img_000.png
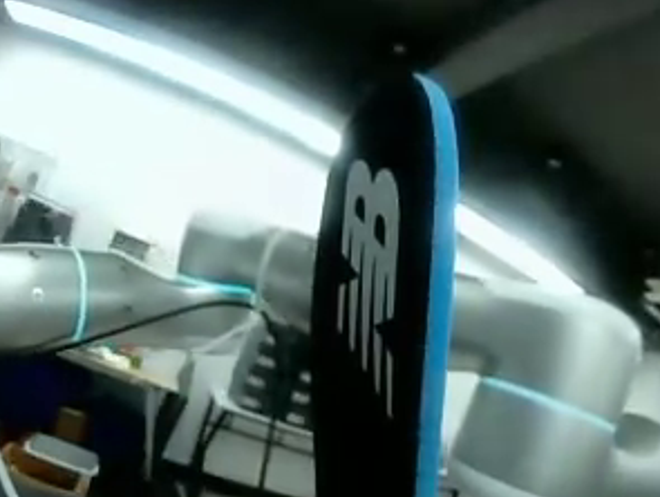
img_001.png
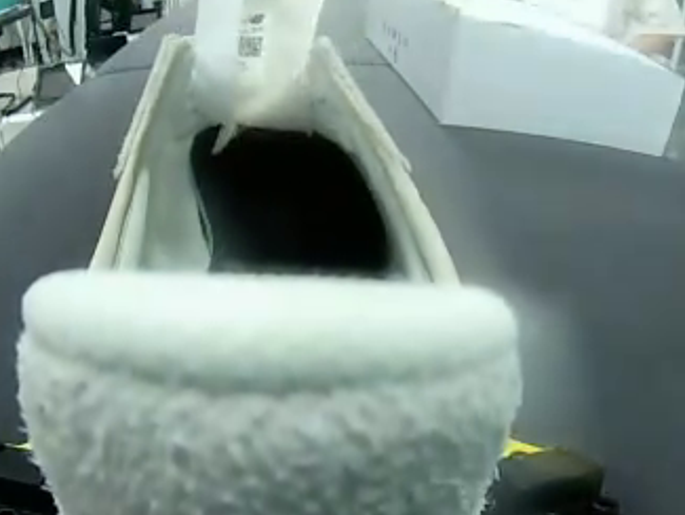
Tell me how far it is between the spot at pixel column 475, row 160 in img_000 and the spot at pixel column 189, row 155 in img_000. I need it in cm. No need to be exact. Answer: I'd say 201 cm.
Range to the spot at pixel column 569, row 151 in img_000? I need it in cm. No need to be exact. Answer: Looks like 322 cm.
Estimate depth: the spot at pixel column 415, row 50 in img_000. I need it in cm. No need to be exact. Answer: Approximately 305 cm.
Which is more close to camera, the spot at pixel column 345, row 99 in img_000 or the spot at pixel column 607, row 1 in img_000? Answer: The spot at pixel column 607, row 1 in img_000 is closest.
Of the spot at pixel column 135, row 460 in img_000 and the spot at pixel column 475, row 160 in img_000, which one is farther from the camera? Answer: The farther one is the spot at pixel column 475, row 160 in img_000.
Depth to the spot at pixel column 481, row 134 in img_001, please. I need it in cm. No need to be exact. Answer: 37 cm from the camera.
